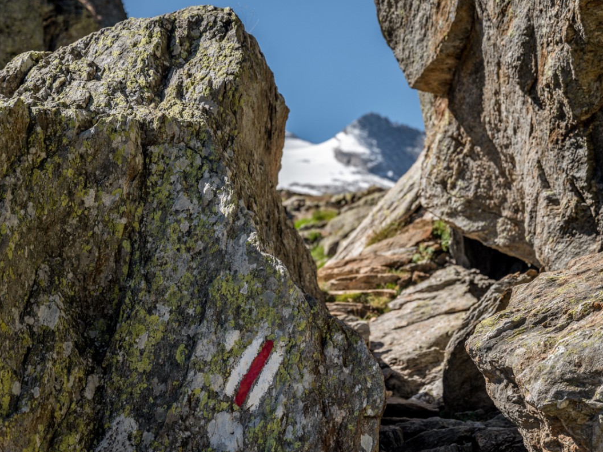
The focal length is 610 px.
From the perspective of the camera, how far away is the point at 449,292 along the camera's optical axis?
20.4 meters

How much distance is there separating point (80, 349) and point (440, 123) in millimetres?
13421

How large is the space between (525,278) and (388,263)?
8.48m

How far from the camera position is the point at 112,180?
860 cm

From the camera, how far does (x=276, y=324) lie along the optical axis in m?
7.78

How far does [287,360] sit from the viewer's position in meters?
7.64

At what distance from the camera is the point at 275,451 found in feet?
23.9

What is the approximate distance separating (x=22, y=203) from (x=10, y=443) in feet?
9.60

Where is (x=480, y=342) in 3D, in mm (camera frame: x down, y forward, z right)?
(1542, 8057, 2379)

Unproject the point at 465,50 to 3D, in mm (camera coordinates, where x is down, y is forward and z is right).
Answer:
(-4416, 15305, 4132)

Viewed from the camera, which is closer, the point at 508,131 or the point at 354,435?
the point at 354,435

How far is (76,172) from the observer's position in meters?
8.49

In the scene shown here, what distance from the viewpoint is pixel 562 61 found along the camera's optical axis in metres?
10.6

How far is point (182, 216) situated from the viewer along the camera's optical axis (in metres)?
8.55

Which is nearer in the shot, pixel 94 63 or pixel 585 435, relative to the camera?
pixel 585 435

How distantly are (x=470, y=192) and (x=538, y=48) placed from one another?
6.60 meters

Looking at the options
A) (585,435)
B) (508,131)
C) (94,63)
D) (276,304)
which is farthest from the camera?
(508,131)

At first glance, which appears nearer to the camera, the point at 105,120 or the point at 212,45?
the point at 105,120

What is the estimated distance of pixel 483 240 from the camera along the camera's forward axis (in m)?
17.6

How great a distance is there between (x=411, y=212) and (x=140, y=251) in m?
19.1

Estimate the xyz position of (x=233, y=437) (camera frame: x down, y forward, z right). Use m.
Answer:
(2.53, 7.36, -0.81)

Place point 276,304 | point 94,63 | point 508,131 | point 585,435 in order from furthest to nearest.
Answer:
point 508,131 → point 94,63 → point 276,304 → point 585,435

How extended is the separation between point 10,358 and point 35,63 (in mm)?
5745
